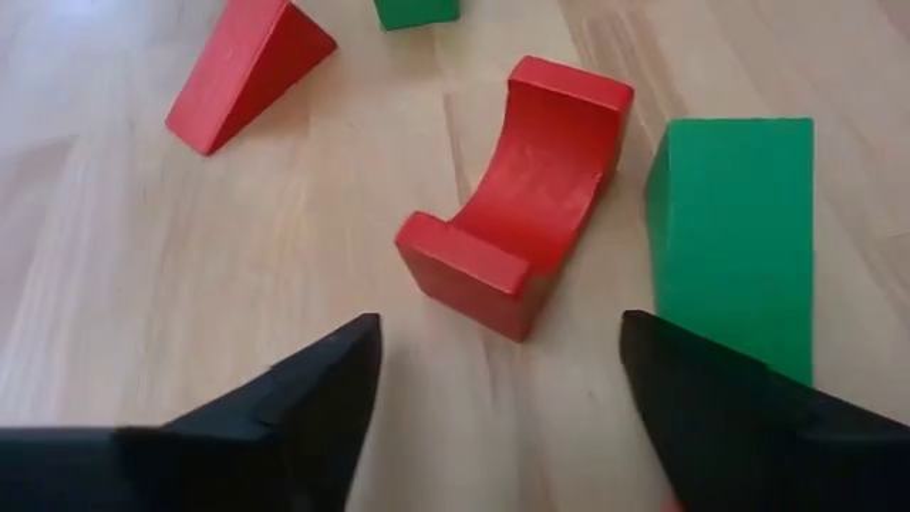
### how much to nudge the hand left or right for the red arched block at column 519, row 192
Answer in cm.
Right 0.5 centimeters

### How far must you still advance to be level with the red arched block at column 519, row 192, in cm?
2.0 centimeters

### For the gripper to line up with the red arched block at column 519, row 192, what vertical move in the end effector's frame is needed, in cm?
Up 3.1 centimeters

